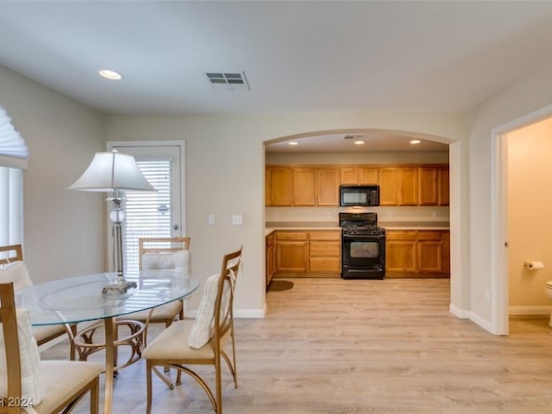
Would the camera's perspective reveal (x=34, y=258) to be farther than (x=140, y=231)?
No

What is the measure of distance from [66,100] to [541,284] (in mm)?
5441

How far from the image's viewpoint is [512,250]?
3.13 m

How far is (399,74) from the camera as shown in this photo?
2.28m

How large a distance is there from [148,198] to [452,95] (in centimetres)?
346

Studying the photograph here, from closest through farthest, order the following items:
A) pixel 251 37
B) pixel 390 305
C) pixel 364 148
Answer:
pixel 251 37, pixel 390 305, pixel 364 148

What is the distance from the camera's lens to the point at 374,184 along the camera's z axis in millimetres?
5386

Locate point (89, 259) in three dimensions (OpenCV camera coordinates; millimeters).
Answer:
(-2039, 584, 3260)

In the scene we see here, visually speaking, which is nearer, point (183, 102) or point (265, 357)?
point (265, 357)

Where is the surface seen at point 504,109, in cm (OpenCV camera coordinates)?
(213, -91, 257)

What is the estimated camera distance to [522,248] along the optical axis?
310cm

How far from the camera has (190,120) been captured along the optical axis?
11.3 feet

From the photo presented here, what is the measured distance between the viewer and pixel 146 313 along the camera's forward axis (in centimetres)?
225

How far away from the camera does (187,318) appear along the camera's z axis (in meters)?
3.44

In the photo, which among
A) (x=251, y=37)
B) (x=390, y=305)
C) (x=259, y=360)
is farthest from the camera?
(x=390, y=305)

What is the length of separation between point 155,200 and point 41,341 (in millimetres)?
1851

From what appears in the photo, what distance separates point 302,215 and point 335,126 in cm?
275

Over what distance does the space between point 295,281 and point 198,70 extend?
12.2 ft

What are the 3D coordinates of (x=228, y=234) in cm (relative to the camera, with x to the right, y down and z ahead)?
(-55, 33, 344)

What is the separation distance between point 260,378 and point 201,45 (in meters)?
2.39

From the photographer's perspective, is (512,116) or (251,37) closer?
(251,37)

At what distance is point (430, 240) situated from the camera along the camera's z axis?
197 inches

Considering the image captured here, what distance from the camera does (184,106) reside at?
124 inches
